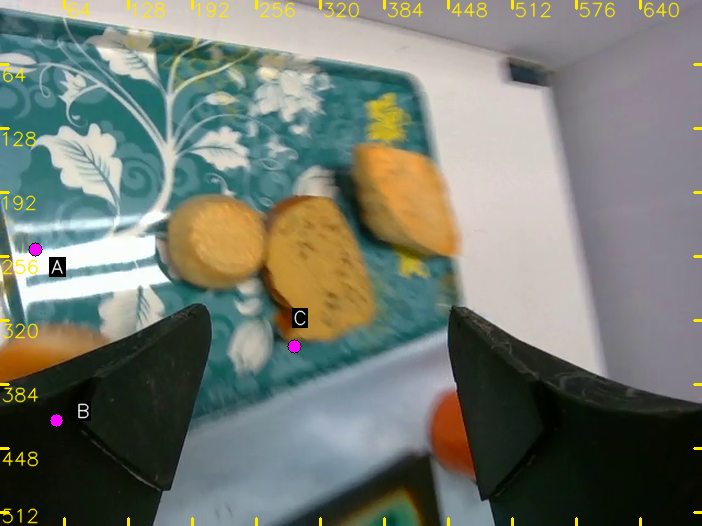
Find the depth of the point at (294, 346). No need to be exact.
34 cm.
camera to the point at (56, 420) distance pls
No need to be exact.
7 cm.
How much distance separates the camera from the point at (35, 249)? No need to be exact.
25 cm.
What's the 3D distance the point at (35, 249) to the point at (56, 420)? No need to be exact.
22 cm.
